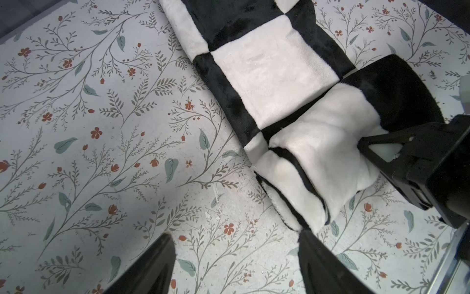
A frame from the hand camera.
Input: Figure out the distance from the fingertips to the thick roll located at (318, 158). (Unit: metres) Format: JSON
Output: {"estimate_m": 0.132}
